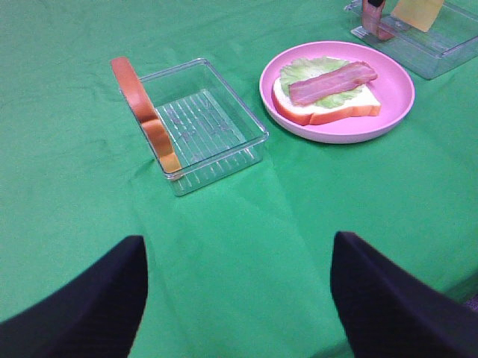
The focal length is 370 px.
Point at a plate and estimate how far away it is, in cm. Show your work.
Location: (392, 89)
Endpoints: (260, 92), (414, 92)
Size in pixels = 414 - 260 = 154 px
Physical size ~ 20.7 cm
Depth = focal length * physical size / size in pixels = 370 * 20.7 / 154 = 49.7 cm
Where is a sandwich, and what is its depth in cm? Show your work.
Location: (323, 89)
Endpoints: (271, 94), (367, 86)
Size in pixels = sqrt((367 - 271)**2 + (94 - 86)**2) = 96 px
Physical size ~ 13.4 cm
Depth = focal length * physical size / size in pixels = 370 * 13.4 / 96 = 51.6 cm
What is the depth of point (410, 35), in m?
0.64
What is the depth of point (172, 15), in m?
0.74
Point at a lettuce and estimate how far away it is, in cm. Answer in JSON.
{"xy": [302, 68], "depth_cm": 55.3}
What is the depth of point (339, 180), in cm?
44.7
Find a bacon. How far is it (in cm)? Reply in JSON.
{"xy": [306, 92], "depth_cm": 50.1}
